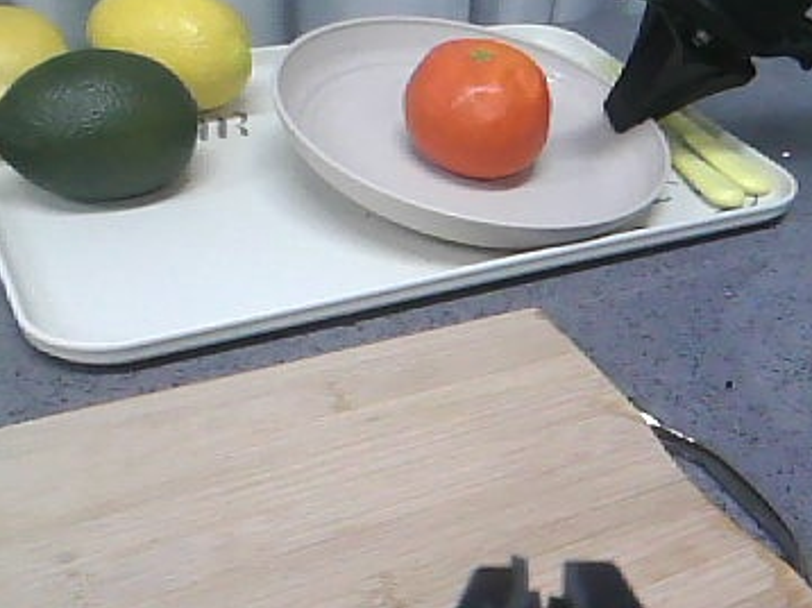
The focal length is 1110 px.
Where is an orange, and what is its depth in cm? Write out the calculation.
Location: (479, 100)
Opposite edges: (404, 108), (550, 108)
Size in pixels = 550 − 404 = 146 px
Actual size ≈ 7.0 cm
Depth = focal length × actual size / size in pixels = 1110 × 7.0 / 146 = 53.2 cm
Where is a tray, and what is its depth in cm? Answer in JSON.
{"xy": [252, 248], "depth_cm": 49.6}
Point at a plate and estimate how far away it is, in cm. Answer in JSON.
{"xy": [595, 180], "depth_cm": 58.3}
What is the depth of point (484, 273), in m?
0.485
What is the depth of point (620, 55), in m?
0.753
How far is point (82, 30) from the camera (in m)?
0.652
